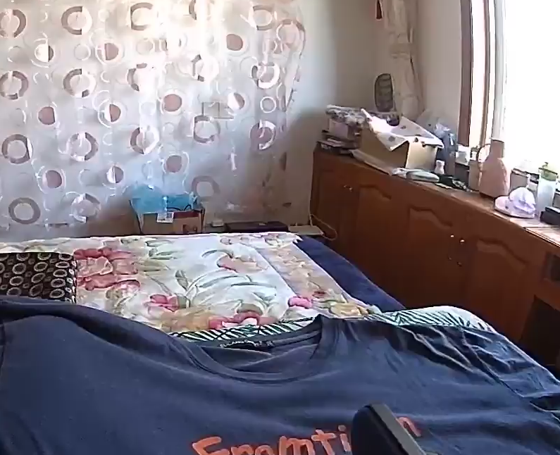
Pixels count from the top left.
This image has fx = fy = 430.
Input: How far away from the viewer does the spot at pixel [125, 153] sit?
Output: 6.4 feet
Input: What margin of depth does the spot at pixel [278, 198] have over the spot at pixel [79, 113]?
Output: 1.8 feet
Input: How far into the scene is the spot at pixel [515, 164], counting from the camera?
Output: 5.3 feet
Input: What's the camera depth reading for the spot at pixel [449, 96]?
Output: 6.6 feet
